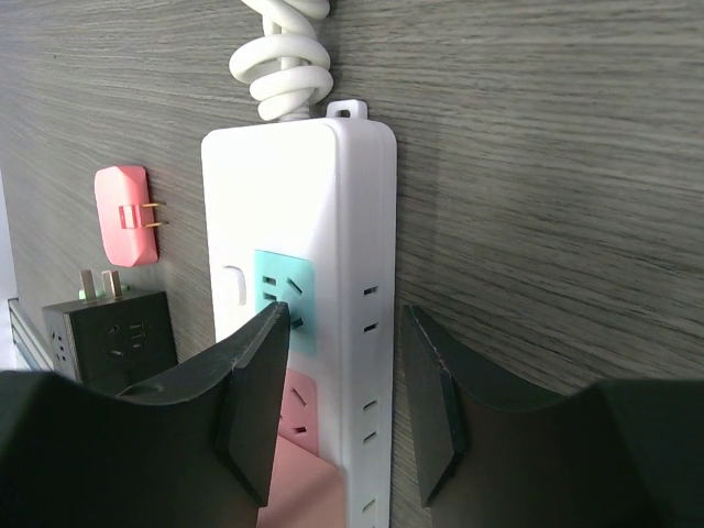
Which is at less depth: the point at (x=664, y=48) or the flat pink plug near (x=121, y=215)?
the point at (x=664, y=48)

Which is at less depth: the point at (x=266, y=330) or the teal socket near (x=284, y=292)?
the point at (x=266, y=330)

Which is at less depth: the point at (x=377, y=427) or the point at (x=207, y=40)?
the point at (x=377, y=427)

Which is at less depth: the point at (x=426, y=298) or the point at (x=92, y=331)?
the point at (x=426, y=298)

